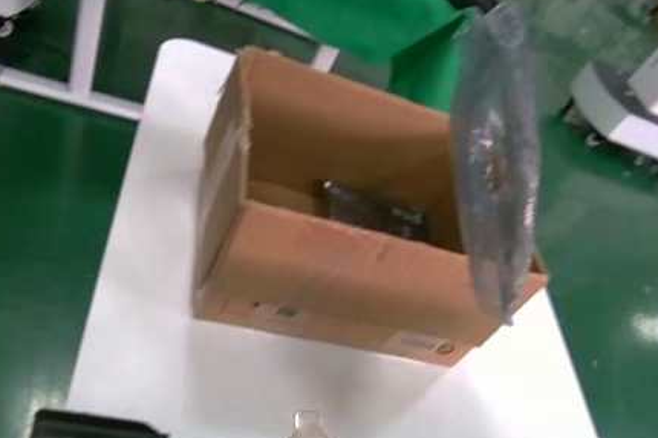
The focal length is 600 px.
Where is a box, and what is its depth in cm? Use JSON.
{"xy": [283, 270], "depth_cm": 55.2}
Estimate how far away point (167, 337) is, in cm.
58.2
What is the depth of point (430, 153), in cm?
74.0
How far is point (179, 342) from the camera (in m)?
0.583
